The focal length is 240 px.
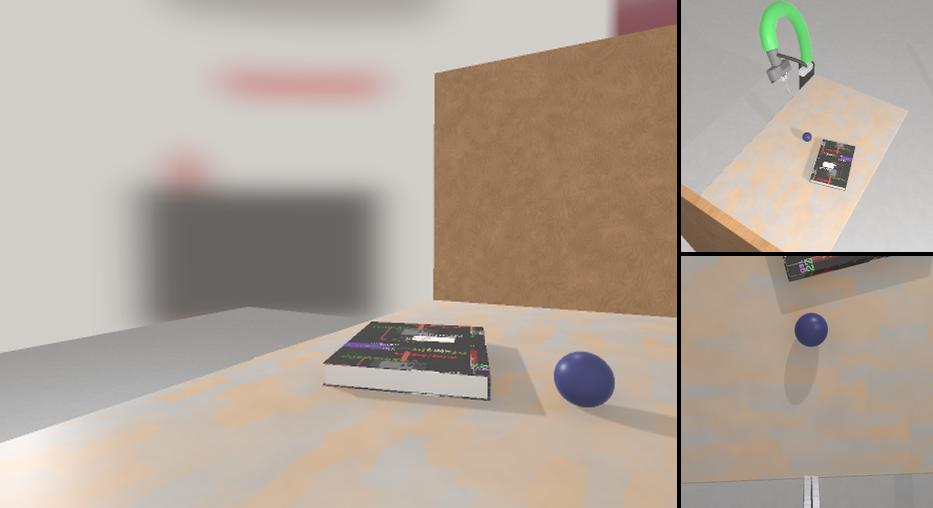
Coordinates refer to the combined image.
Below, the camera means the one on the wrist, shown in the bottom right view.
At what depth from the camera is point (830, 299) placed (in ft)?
1.087

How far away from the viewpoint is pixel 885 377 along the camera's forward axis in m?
0.352

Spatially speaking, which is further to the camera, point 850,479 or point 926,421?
point 850,479

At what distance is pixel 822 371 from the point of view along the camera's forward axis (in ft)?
1.113

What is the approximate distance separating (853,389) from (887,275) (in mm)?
165

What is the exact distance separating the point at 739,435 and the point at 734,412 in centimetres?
3.3

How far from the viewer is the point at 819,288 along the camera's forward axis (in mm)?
328

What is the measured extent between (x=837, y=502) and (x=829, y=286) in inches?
49.97

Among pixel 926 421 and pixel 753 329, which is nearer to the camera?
pixel 753 329

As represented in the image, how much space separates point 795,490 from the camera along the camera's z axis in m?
1.283

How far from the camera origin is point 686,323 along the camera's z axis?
310mm

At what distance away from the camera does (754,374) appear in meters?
0.327

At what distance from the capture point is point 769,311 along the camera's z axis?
32.2 cm

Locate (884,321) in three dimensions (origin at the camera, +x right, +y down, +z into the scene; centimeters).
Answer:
(10.9, -8.5, 34.4)

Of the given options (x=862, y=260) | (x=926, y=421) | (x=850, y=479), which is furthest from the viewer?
(x=850, y=479)

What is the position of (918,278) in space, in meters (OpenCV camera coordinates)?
(0.155, -0.145, 0.344)

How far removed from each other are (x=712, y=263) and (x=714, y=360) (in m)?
0.123

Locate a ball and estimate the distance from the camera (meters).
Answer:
(811, 329), 0.289 meters
